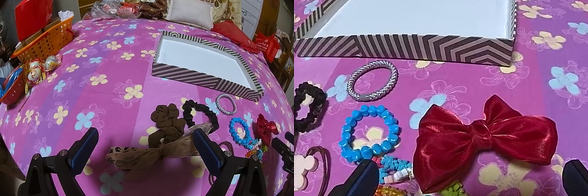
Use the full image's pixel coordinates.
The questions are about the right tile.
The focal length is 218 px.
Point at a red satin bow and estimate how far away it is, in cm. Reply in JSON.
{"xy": [486, 135], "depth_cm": 15.9}
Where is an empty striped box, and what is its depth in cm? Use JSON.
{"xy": [408, 50], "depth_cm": 23.3}
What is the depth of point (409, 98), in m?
0.21
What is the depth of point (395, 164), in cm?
16.3
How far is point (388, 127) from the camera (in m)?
0.18
